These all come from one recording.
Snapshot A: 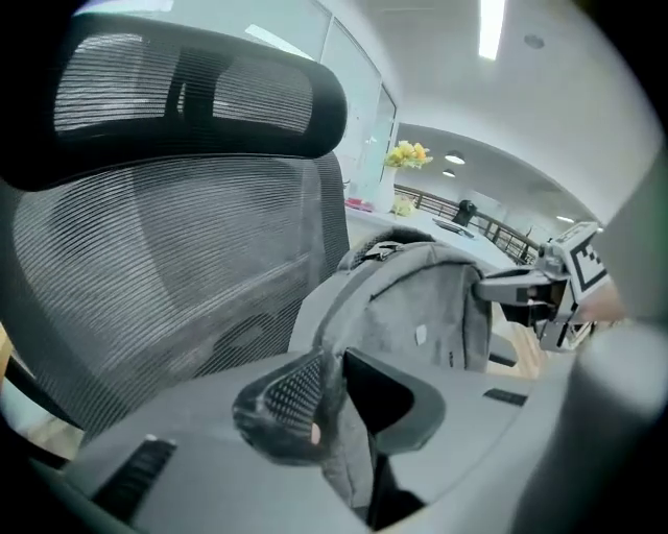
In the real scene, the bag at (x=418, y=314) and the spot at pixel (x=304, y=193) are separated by 241 mm, point to point.
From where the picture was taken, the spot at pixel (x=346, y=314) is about 109 mm away.
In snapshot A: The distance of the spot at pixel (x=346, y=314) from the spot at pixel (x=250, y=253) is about 147 mm.
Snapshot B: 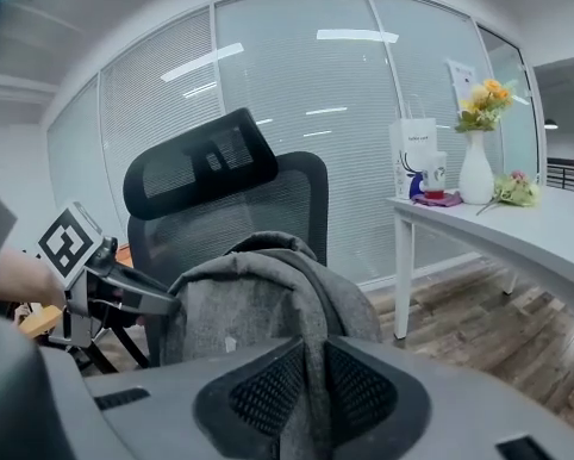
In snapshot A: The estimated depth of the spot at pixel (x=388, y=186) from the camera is 626 mm.
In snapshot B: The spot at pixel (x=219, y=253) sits 386 mm from the camera.
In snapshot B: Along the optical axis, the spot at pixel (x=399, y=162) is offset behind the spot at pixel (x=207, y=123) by 183 mm.
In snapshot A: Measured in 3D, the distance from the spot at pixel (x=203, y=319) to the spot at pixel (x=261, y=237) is 123 mm.
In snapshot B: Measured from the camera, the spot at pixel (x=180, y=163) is 369 mm away.
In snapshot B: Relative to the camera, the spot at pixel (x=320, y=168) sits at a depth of 359 mm.
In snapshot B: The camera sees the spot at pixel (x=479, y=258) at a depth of 1058 mm.
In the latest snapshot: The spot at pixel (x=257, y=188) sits 380 mm from the camera.
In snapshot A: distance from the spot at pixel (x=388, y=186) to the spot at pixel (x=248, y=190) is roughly 634 mm
